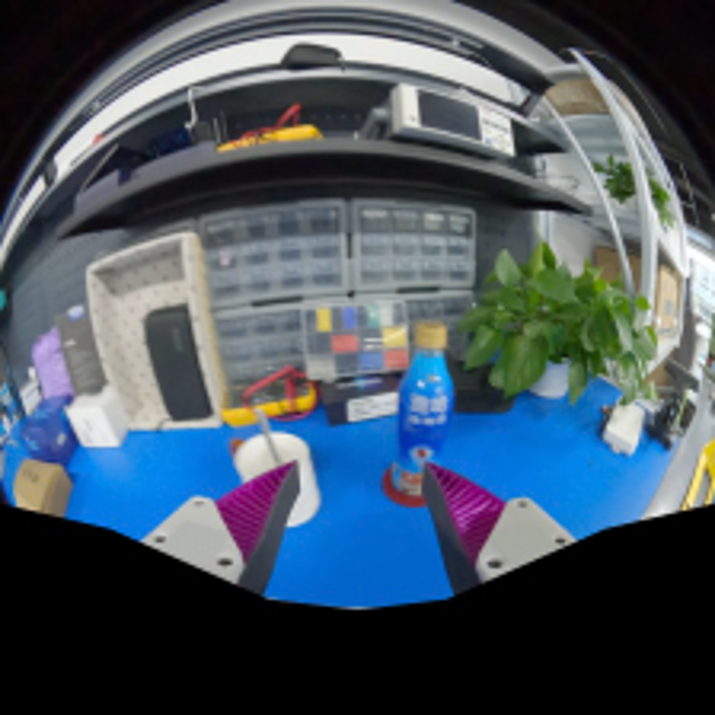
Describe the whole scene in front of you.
I'm facing a workbench with a blue surface, holding a white mug, a blue bottle with a gold cap, a leafy green plant and several boxes. Behind these are stacked storage drawers with clear fronts and a beige bin holding a dark object. A dark shelf above carries a piece of equipment with a screen and some yellow and red items.
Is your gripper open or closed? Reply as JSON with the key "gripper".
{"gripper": "open"}
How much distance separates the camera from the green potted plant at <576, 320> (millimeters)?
360
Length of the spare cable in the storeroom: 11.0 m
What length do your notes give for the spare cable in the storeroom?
The spare cable in the storeroom is listed as 11.0 m long.
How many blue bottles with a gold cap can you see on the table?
Just one
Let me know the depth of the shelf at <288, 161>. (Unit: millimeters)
332
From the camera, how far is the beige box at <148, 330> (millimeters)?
370
